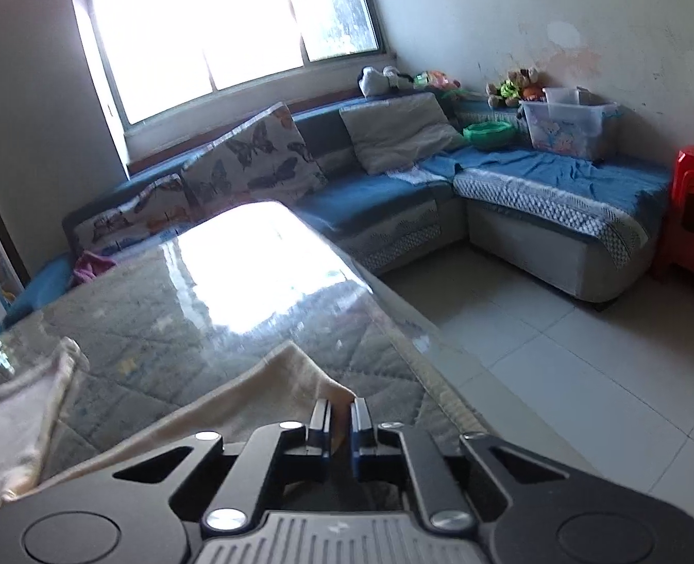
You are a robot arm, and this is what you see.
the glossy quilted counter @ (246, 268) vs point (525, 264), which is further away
Point (525, 264)
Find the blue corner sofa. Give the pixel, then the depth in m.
(519, 185), 1.28 meters
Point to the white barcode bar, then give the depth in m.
No white barcode bar visible
